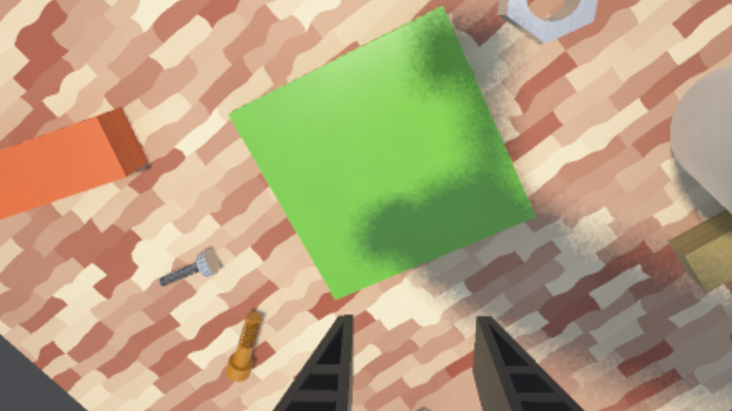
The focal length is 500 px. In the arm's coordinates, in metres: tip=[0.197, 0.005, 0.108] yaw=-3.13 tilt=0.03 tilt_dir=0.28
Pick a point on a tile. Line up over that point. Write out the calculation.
Tile: at (385, 155)
Where the gripper would land: (401, 178)
Error right in the image ≈ -0.007 m
Error up in the image ≈ 0.010 m
Image right, in the arm's axes = (cos(yaw), sin(yaw)) = (cos(-3.13), sin(-3.13)) = (-1.000, -0.012)
Image up, in the arm's axes = (-sin(yaw), cos(yaw)) = (0.012, -1.000)
Move = error right × image right + error up × image up = -0.007 × (-1.000, -0.012) + 0.010 × (0.012, -1.000) = (0.007, -0.010) m
New position = tip + move = (0.197, 0.005) + (0.007, -0.010) = (0.204, -0.005) m
Distance to move = √(0.007² + (-0.010)²) = 0.012 m
Lined up already (within 0.02 m)? 0.012 < 0.02, so yes
